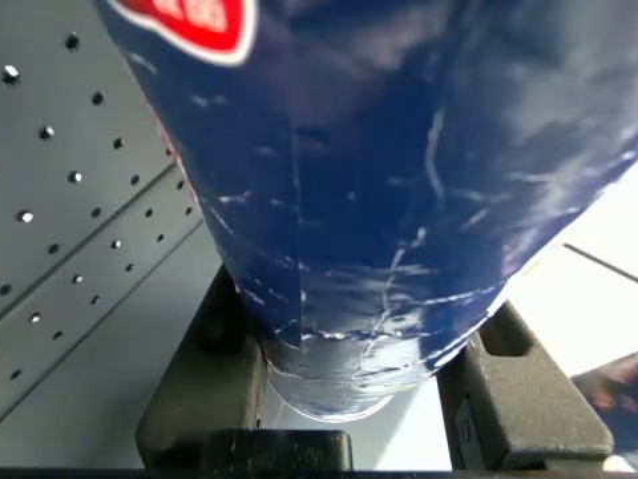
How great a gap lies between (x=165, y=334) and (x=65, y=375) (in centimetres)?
5.3

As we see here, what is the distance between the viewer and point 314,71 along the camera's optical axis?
0.112ft

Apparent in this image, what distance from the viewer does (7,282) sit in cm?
19.0

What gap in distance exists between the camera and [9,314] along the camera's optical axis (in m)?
0.196

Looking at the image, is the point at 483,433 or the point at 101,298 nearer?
the point at 483,433

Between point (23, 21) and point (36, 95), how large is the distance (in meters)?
0.025

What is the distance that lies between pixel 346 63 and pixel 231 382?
0.198ft

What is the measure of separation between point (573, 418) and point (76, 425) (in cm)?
22.4

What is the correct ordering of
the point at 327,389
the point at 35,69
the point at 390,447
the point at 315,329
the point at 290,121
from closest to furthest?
the point at 290,121
the point at 315,329
the point at 327,389
the point at 35,69
the point at 390,447

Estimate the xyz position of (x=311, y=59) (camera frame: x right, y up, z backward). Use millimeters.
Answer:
(0, 14, -34)

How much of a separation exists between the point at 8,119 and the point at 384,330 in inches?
6.41

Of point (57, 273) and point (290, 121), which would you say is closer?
point (290, 121)

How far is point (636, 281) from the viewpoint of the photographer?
295 mm

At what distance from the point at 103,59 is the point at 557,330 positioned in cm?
27.7

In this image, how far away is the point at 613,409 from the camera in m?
0.187

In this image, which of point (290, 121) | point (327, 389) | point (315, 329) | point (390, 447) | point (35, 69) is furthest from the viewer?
point (390, 447)

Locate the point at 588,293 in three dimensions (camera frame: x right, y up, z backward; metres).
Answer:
(0.171, -0.034, -0.284)

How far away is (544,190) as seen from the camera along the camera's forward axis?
42 mm

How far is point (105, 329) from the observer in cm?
24.4

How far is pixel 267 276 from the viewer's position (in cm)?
6.0

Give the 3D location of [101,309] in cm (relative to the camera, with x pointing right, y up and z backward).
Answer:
(-12.1, -3.9, -24.7)

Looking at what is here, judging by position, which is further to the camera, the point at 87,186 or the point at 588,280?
the point at 588,280

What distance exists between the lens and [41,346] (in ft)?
0.724
